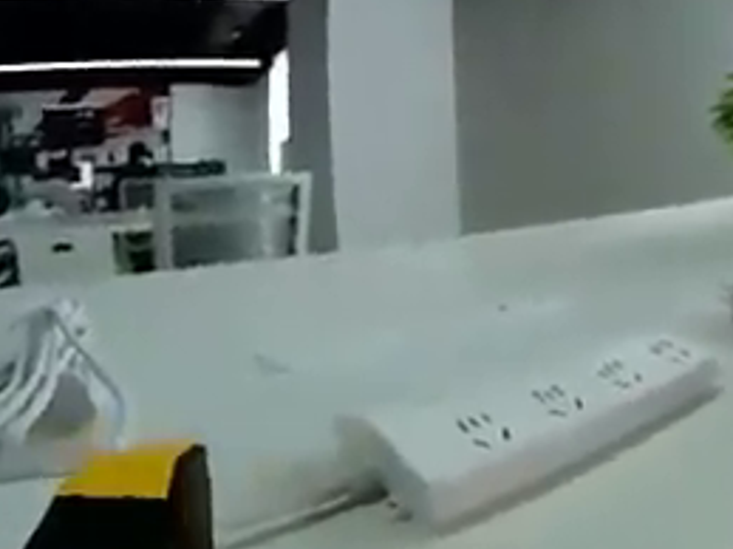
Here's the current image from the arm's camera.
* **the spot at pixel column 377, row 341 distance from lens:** 51 centimetres
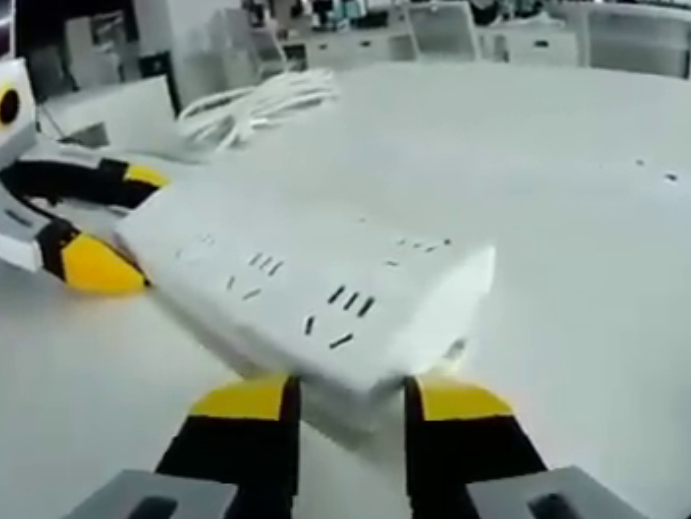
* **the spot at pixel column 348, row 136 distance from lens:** 42 centimetres
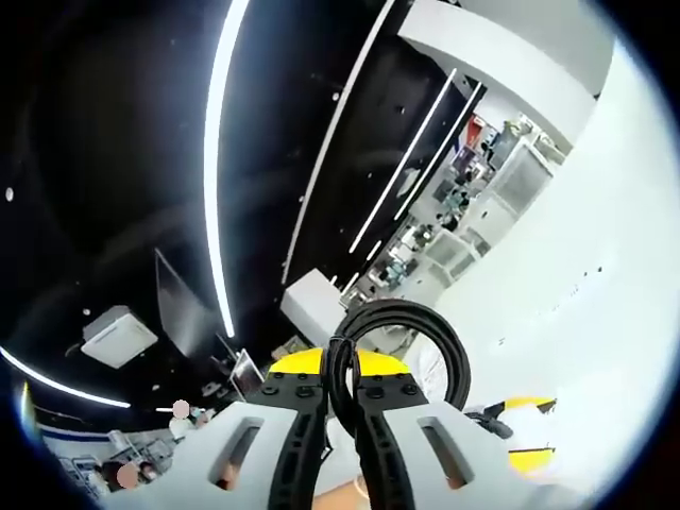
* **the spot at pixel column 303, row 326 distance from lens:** 499 centimetres
